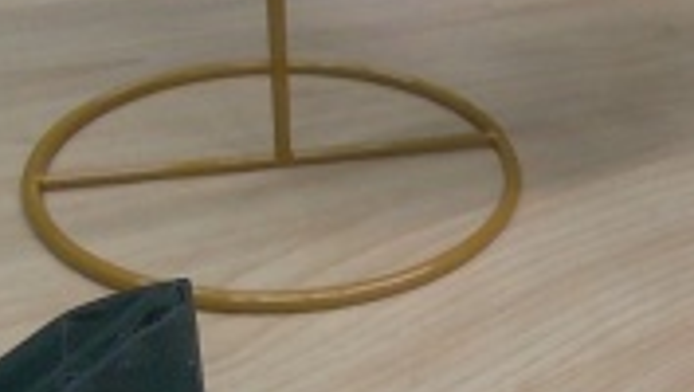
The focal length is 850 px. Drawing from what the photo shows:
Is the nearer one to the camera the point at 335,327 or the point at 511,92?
the point at 335,327

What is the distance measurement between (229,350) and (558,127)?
17.0 cm

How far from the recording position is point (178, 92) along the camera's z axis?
36.0cm

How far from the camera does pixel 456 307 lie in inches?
9.46

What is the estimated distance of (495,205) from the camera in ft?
0.94

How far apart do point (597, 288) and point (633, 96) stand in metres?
0.14

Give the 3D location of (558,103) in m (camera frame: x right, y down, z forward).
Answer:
(0.089, -0.039, 0.354)

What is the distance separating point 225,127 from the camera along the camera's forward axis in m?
0.33

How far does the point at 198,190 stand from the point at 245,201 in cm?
1.7

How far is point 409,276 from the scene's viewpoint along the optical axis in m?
0.25

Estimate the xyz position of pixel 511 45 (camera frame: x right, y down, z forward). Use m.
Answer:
(0.079, -0.072, 0.408)

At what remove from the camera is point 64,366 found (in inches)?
3.01

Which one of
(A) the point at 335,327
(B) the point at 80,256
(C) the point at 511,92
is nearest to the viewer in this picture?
(A) the point at 335,327

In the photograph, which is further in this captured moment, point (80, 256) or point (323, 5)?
point (323, 5)

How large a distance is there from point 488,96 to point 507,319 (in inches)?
5.80

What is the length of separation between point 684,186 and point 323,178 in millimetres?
129

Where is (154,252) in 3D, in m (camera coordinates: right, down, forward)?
(-0.054, 0.017, 0.265)

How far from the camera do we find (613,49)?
0.41 metres

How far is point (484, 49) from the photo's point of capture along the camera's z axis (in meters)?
0.40

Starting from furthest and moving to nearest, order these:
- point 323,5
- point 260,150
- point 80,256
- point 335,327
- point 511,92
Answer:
point 323,5
point 511,92
point 260,150
point 80,256
point 335,327

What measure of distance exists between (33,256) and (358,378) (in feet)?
0.35

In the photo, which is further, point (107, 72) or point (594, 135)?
point (107, 72)

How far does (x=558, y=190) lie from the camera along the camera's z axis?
11.59 inches
